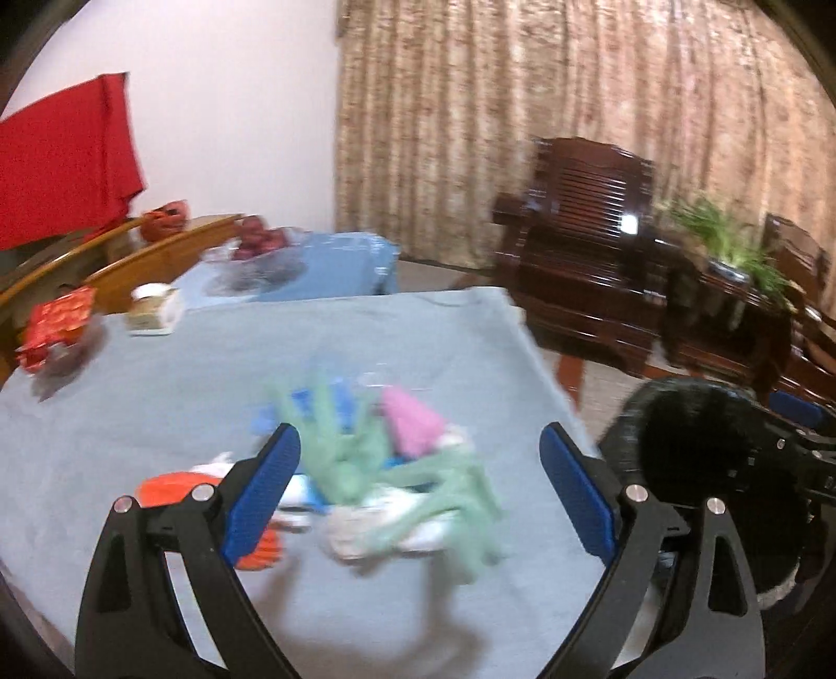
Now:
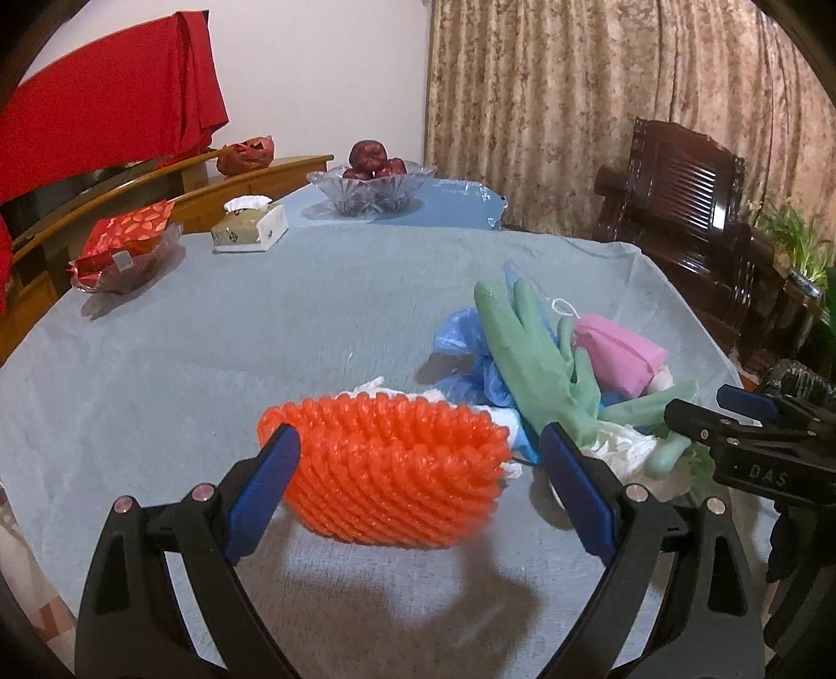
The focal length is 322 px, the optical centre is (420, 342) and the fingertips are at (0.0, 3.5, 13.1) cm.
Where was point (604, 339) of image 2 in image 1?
[396, 409]
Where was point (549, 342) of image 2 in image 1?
[332, 421]
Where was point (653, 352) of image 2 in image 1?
[433, 419]
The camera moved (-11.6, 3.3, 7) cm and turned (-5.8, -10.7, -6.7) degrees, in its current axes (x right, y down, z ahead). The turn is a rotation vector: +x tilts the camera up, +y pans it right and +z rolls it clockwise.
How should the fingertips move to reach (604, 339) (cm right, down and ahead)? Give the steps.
In image 1: (396, 409)
Lens distortion: too large to triangulate
Estimated depth ≈ 21.7 cm
Right of the camera ≈ 14.0 cm
Down from the camera ≈ -0.2 cm
From the fingertips = (right, down, depth) - fingertips = (14.0, -0.2, 21.7) - (0.0, 3.5, 13.1) = (14.0, -3.7, 8.6) cm
Between the fingers? no
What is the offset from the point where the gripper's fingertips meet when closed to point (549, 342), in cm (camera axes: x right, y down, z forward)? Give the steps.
In image 1: (332, 421)
Lens distortion: too large to triangulate
Estimated depth ≈ 20.5 cm
Right of the camera ≈ 8.7 cm
Down from the camera ≈ 0.0 cm
From the fingertips = (right, down, depth) - fingertips = (8.7, 0.0, 20.5) - (0.0, 3.5, 13.1) = (8.7, -3.5, 7.4) cm
Between the fingers? no
